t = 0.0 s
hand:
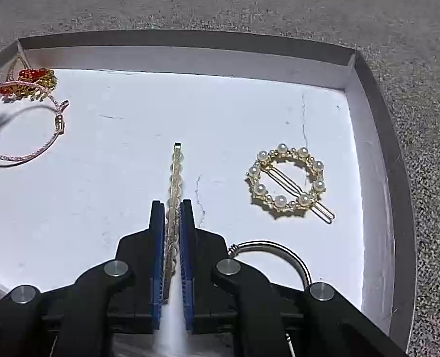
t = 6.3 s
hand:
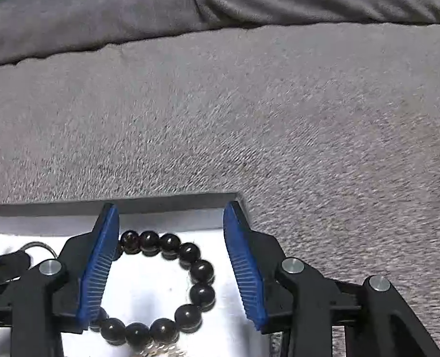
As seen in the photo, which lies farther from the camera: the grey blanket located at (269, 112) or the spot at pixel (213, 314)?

The grey blanket located at (269, 112).

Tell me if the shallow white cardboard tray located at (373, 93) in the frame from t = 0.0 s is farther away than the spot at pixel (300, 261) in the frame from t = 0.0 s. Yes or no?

Yes.

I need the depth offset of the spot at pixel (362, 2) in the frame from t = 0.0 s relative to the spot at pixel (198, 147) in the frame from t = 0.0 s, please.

About 15 centimetres.

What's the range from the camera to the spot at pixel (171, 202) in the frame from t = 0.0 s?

About 15 centimetres.

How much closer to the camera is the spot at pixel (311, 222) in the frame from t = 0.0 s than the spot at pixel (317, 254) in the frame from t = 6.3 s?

4 centimetres.

